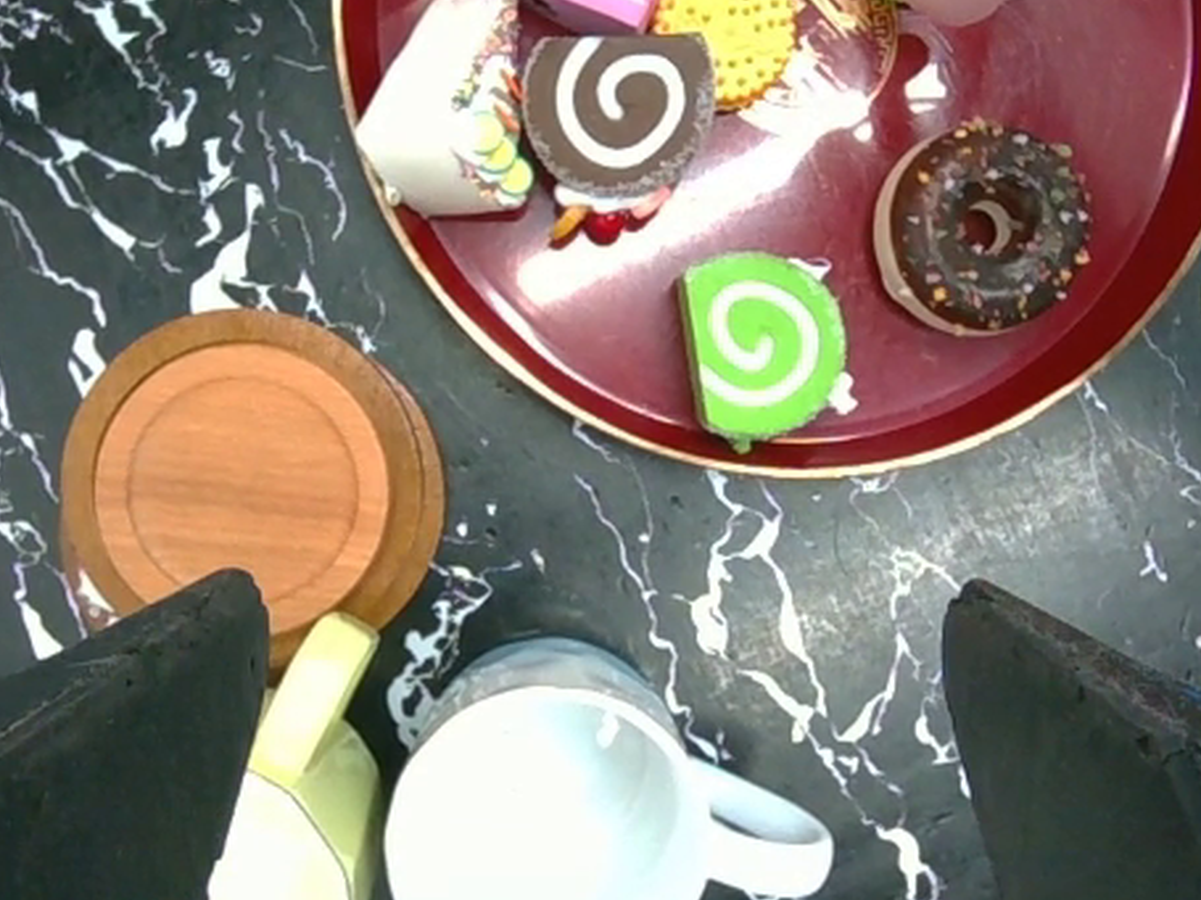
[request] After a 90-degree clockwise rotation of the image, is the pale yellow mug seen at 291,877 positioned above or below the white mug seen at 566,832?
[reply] above
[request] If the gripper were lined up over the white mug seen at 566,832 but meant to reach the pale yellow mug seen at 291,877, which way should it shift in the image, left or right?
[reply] left
